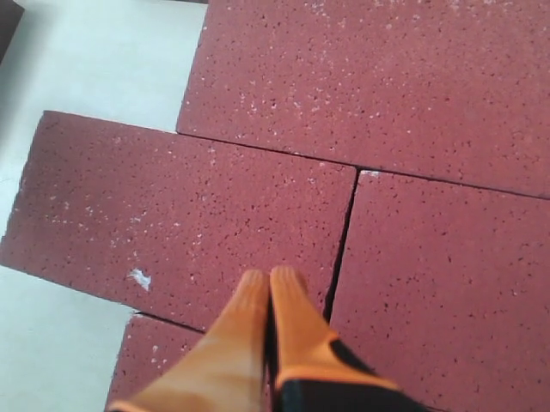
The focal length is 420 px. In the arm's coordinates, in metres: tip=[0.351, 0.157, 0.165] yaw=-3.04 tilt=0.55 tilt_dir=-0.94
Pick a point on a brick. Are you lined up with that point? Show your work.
Brick: at (442, 304)
Spot straight below the gripper: (336, 268)
Offset right in the picture ≈ 0.057 m
Offset up in the picture ≈ -0.016 m
Picture right, in the arm's axes = (cos(yaw), sin(yaw)) = (cos(-3.04), sin(-3.04)) = (-0.995, -0.101)
Picture up, in the arm's axes = (-sin(yaw), cos(yaw)) = (0.101, -0.995)
Move = offset right × picture right + offset up × picture up = 0.057 × (-0.995, -0.101) + (-0.016) × (0.101, -0.995) = (-0.058, 0.010) m
Target = tip + move = (0.351, 0.157) + (-0.058, 0.010) = (0.293, 0.167) m
Length of the move = √((-0.058)² + 0.010²) = 0.059 m
Lined up (within 0.02 m)? 0.059 ≥ 0.02, so no
